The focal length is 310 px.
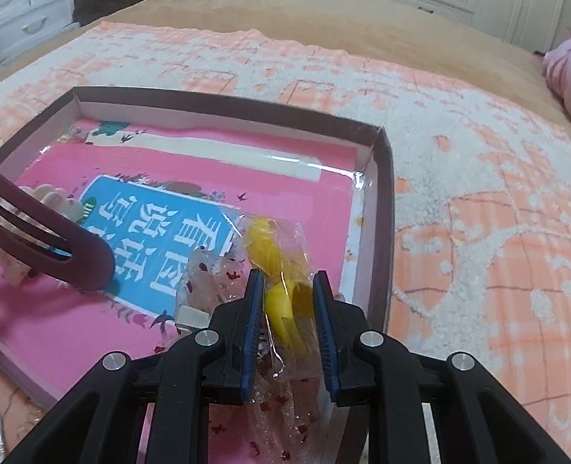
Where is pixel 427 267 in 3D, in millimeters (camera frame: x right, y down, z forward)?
(85, 22, 169)

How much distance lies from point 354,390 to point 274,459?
0.06m

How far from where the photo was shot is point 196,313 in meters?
0.12

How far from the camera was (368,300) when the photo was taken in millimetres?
137

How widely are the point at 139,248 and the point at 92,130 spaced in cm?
16.4

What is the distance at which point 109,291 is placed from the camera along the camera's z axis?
147mm

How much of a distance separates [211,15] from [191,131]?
0.52 m

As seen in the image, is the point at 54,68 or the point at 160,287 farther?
the point at 54,68

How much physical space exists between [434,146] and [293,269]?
207mm

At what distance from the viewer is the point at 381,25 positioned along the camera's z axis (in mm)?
617

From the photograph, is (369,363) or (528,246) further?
(528,246)

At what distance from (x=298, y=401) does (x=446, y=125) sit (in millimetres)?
300

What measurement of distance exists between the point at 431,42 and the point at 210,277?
2.506 ft

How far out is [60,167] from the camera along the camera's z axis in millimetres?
206

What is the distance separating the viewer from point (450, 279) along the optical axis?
16.4cm

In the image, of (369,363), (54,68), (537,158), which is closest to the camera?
(369,363)

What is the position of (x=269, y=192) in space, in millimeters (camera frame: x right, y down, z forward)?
(-11, -26, 202)

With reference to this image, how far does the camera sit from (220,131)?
0.23 m

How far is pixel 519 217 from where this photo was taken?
0.20m

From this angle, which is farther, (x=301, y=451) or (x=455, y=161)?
(x=455, y=161)

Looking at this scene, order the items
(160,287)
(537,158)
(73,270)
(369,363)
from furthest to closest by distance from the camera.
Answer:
1. (537,158)
2. (160,287)
3. (73,270)
4. (369,363)

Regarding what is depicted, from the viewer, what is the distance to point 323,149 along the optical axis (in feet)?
0.72

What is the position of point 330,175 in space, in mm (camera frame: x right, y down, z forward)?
(33, -41, 217)
